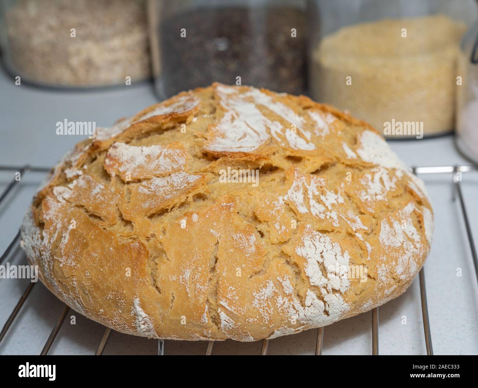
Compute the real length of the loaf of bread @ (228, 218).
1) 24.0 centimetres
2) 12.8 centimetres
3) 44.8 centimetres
1)

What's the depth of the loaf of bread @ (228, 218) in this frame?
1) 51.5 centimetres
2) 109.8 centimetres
1)

